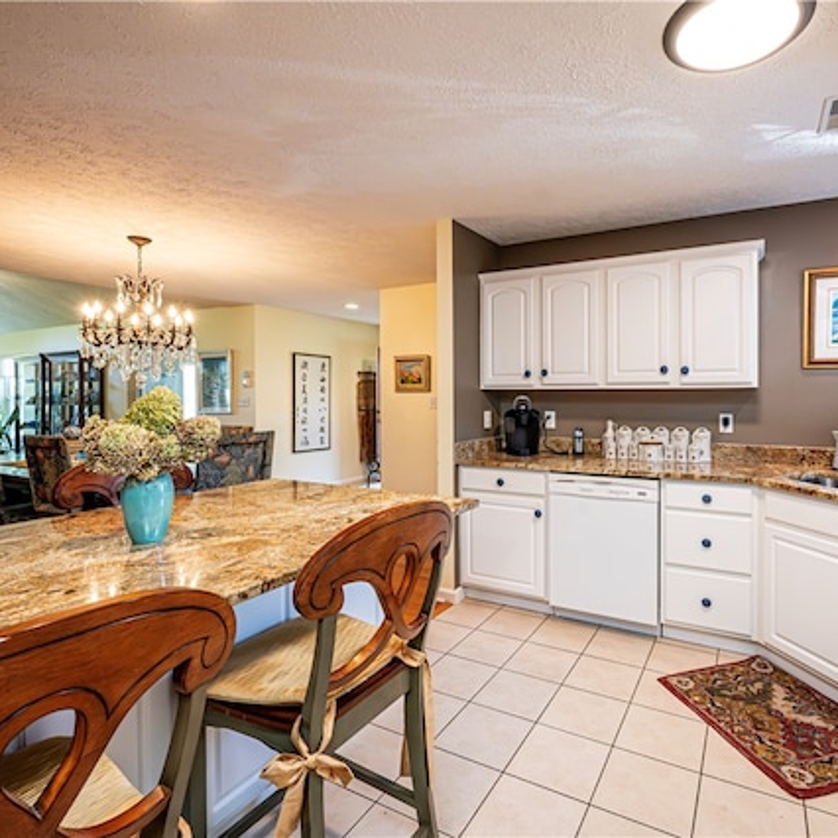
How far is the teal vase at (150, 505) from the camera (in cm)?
132.8
